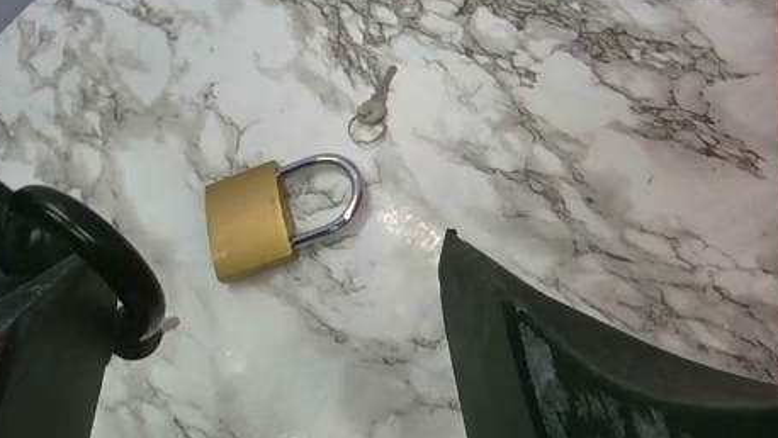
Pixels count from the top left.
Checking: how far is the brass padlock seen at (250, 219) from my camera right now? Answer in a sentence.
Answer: From the viewpoint of this photo, the brass padlock seen at (250, 219) is 40.3 centimetres away.
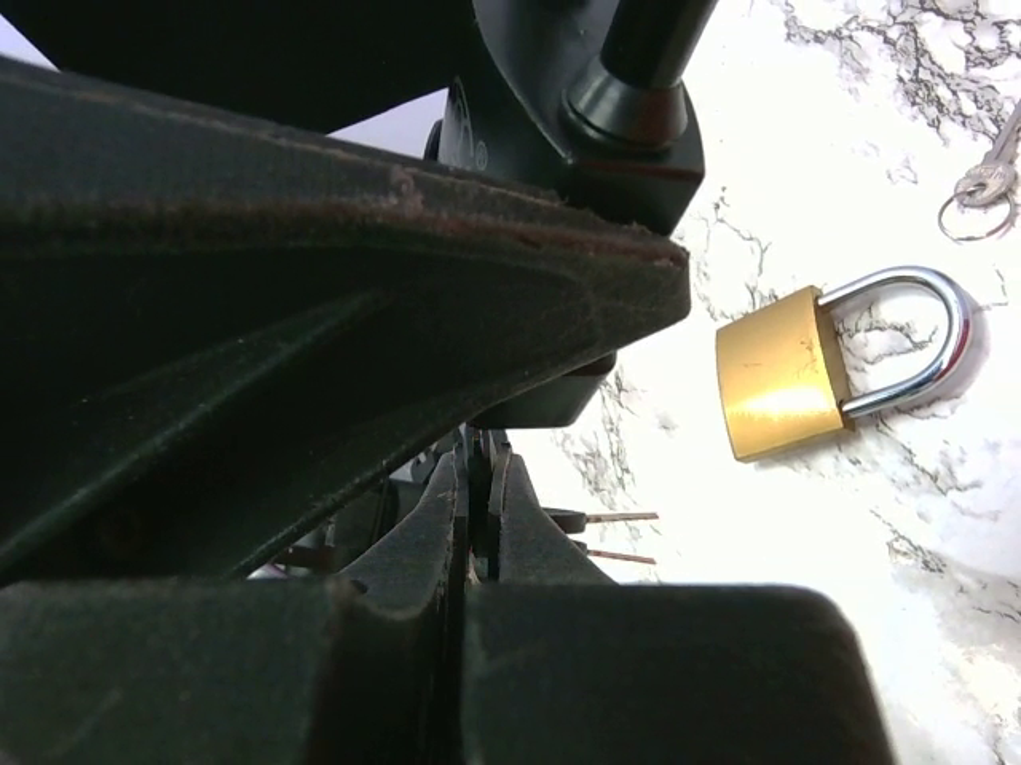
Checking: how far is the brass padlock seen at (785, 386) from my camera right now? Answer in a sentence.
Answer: From the viewpoint of this photo, the brass padlock seen at (785, 386) is 26.0 centimetres away.
